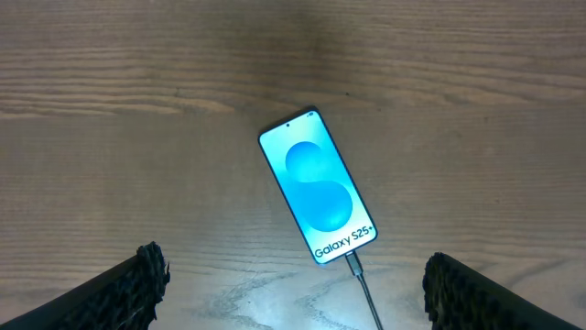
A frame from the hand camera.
<question>What's the fingertip-to-target distance if the target is the phone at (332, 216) (m)? Round it. Answer in JSON.</question>
<answer>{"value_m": 0.23}</answer>
